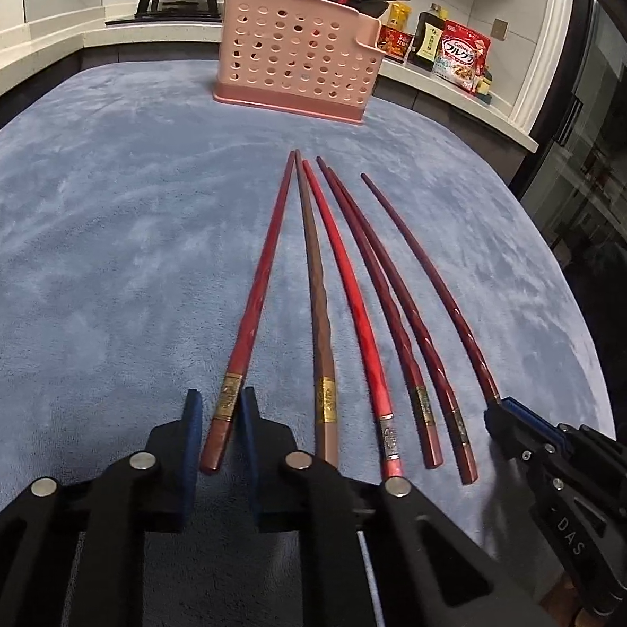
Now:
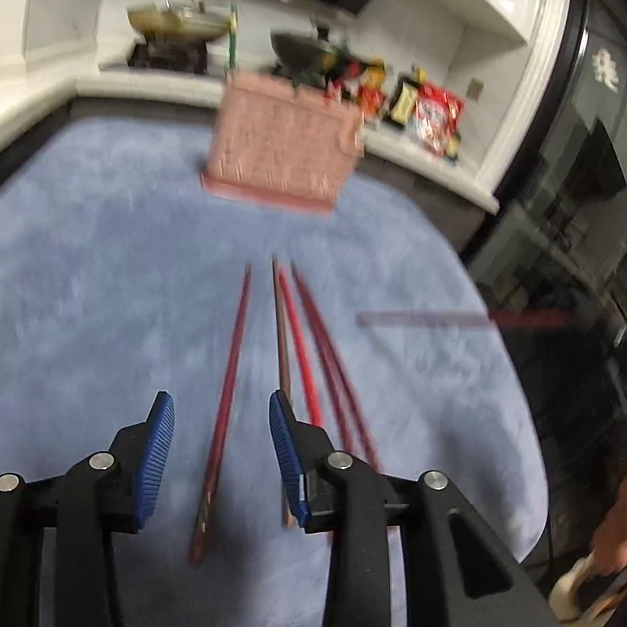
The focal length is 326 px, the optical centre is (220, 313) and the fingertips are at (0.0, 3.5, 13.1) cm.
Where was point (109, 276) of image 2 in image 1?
[99, 173]
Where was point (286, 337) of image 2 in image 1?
[315, 226]
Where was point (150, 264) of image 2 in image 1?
[149, 158]
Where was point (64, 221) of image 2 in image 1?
[58, 136]
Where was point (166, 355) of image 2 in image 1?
[158, 238]
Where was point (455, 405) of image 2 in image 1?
[526, 321]
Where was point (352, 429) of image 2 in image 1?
[408, 334]
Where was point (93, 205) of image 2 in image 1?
[91, 118]
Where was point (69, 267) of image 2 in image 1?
[57, 170]
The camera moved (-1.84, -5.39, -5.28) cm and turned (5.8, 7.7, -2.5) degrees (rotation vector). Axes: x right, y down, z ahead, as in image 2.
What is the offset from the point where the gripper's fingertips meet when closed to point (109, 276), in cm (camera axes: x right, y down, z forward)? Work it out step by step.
Same point in image 1: (99, 173)
Lens distortion: too large to triangulate
Depth by eye ≈ 25.2 cm
Right of the camera ≈ -9.0 cm
Down from the camera ≈ -3.0 cm
From the fingertips = (right, down, depth) − fingertips = (-9.0, -3.0, 25.2) − (0.0, 3.5, 13.1) = (-9.0, -6.5, 12.1) cm
Would the fingertips close on that exact spot? no
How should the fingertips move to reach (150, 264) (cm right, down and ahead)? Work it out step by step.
Same point in image 1: (149, 158)
Lens distortion: too large to triangulate
Depth by eye ≈ 27.2 cm
Right of the camera = (x − centre x) × depth / focal length = (150 − 220) × 27.2 / 326 = -5.8 cm
Down from the camera = (y − centre y) × depth / focal length = (264 − 313) × 27.2 / 326 = -4.1 cm
From the fingertips = (right, down, depth) − fingertips = (-5.8, -4.1, 27.2) − (0.0, 3.5, 13.1) = (-5.8, -7.6, 14.1) cm
Would the fingertips close on that exact spot? no
